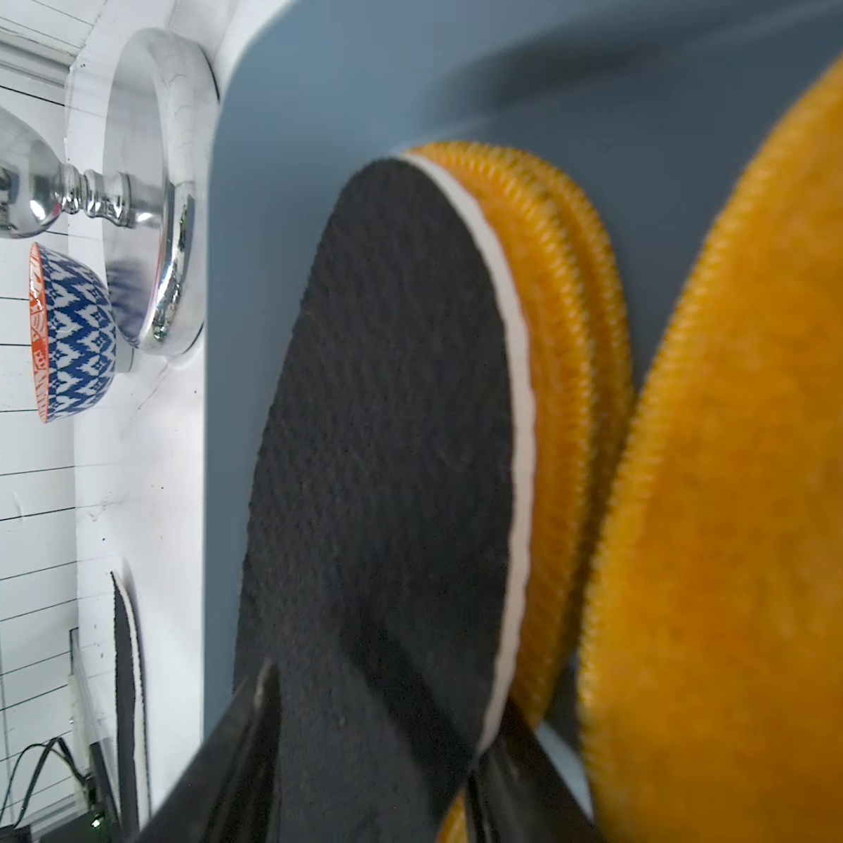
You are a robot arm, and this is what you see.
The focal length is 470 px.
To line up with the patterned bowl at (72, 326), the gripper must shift left.
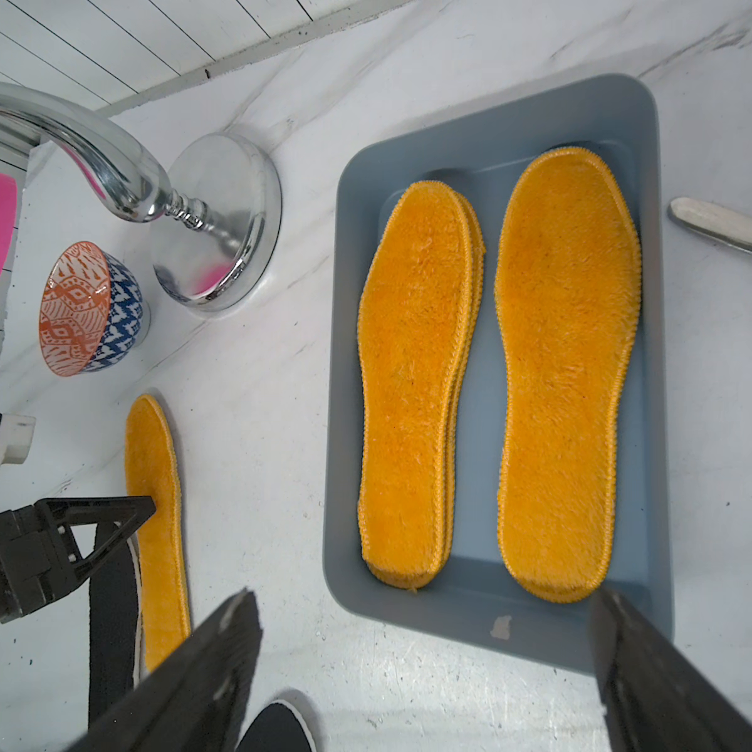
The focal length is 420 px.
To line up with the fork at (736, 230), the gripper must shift right.
